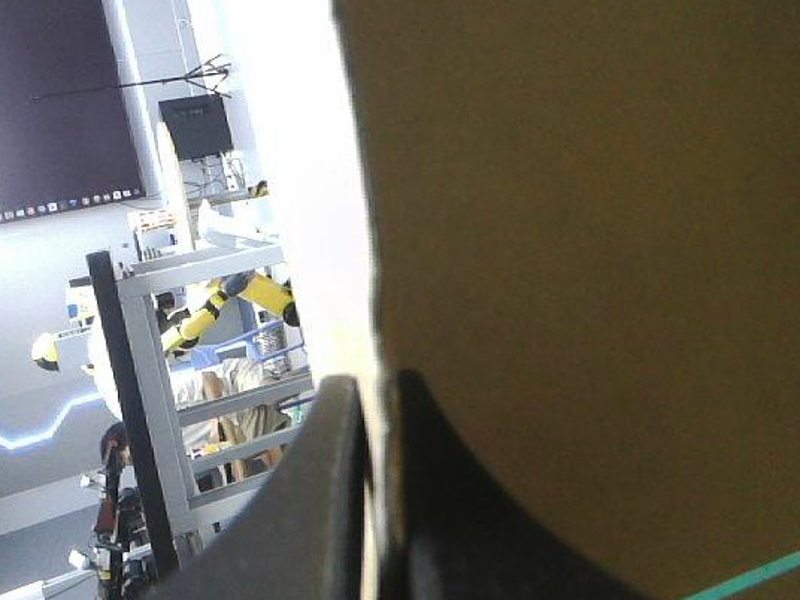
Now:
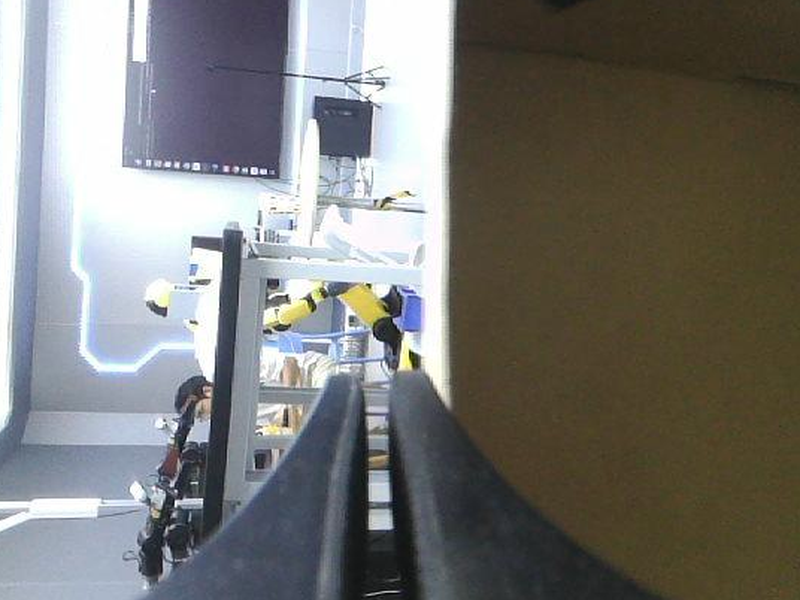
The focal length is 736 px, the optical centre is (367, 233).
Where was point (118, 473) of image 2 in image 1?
[56, 548]
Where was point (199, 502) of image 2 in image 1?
[147, 548]
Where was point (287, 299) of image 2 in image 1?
[187, 313]
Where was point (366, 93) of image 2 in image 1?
[211, 85]
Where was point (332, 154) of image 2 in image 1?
[194, 156]
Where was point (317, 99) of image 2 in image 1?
[161, 104]
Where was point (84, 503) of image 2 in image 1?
[27, 591]
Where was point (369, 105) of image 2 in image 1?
[218, 97]
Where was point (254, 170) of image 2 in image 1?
[117, 195]
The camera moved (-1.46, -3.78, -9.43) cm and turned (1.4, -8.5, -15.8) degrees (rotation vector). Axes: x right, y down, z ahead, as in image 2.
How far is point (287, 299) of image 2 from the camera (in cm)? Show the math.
Same point in image 1: (187, 313)
Lens distortion: small
Without the rotation = (187, 313) rotated by (-1.4, 8.5, 15.8) degrees = (281, 293)
Disparity in x = 281 - 287 = -6 px, too small to triangulate
Depth ≈ 332.9 cm
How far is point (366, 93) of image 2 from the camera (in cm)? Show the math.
Same point in image 1: (211, 85)
Lens distortion: small
Without the rotation = (211, 85) rotated by (-1.4, 8.5, 15.8) degrees = (364, 84)
Disparity in y = 84 - 93 = -9 px, too small to triangulate
Depth ≈ 538.3 cm
